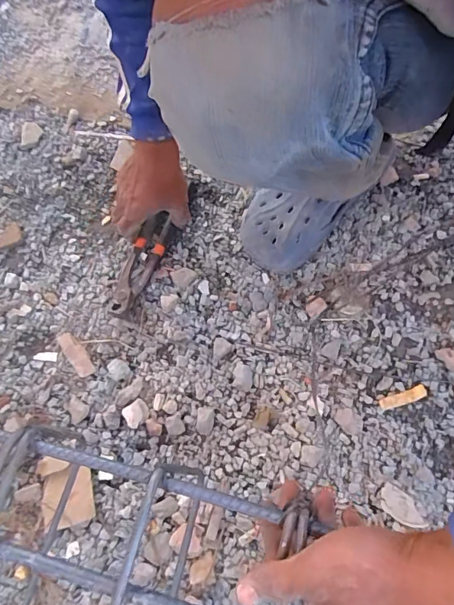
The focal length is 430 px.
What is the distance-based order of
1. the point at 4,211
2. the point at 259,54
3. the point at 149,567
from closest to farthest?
the point at 259,54
the point at 149,567
the point at 4,211

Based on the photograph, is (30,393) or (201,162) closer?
(201,162)

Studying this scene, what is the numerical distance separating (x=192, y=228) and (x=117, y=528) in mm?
385

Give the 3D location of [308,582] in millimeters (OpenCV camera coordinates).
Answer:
(47, 163, 250)

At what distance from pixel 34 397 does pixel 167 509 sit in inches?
8.30

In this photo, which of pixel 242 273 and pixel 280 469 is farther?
pixel 242 273

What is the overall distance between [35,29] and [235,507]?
874 millimetres

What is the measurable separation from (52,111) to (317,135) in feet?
1.977

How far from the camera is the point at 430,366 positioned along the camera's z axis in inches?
20.53

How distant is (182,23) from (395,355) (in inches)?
17.55

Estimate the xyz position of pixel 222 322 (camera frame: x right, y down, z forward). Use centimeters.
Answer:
(-0.5, 2.6, 55.3)

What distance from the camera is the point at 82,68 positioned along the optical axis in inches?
28.95

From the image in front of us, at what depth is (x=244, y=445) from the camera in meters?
0.504

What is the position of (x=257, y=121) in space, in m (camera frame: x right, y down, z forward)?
(0.016, -0.094, 0.224)

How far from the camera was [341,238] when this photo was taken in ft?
1.916

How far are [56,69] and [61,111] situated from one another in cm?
10.0

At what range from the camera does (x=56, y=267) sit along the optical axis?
0.596 metres

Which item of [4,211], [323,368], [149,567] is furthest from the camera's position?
[4,211]

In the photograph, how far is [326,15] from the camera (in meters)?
0.209

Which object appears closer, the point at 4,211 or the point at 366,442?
the point at 366,442

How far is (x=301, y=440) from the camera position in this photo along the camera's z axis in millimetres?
497

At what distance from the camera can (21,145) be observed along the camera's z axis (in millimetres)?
680

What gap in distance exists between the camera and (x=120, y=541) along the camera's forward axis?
1.520ft
